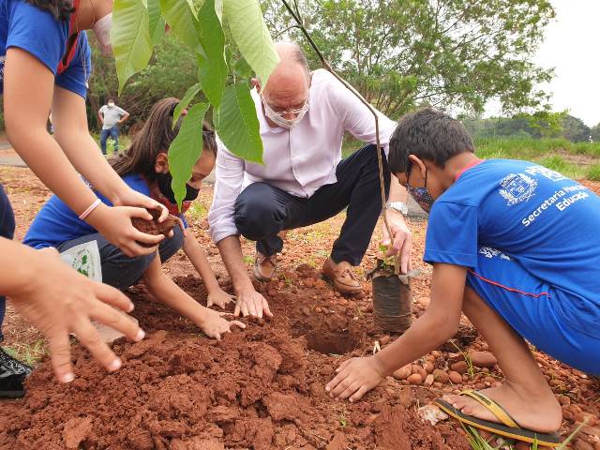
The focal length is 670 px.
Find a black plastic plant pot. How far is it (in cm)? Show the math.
Location: (392, 304)
Opposite edges: (387, 275), (396, 332)
Size in the image = sqrt((396 - 387)**2 + (332 - 275)**2) = 58 px
Actual size ~ 15.4 cm
Distance from the camera = focal length * actual size / size in the image = 670 * 15.4 / 58 = 177.9 cm
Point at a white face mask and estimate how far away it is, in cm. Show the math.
Location: (282, 119)
Opposite edges: (264, 113), (303, 116)
Size in the image = sqrt((303 - 264)**2 + (116 - 113)**2) = 39 px
Actual size ~ 11.7 cm
Distance from the camera = focal length * actual size / size in the image = 670 * 11.7 / 39 = 201.0 cm
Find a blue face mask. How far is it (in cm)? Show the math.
Location: (421, 194)
Opposite edges: (409, 169), (428, 211)
Size in the image = sqrt((428 - 409)**2 + (211 - 169)**2) = 46 px
Actual size ~ 12.1 cm
Distance from the camera = focal length * actual size / size in the image = 670 * 12.1 / 46 = 176.2 cm
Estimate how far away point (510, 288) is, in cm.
144.0
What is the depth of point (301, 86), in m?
1.900
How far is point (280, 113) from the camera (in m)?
2.009
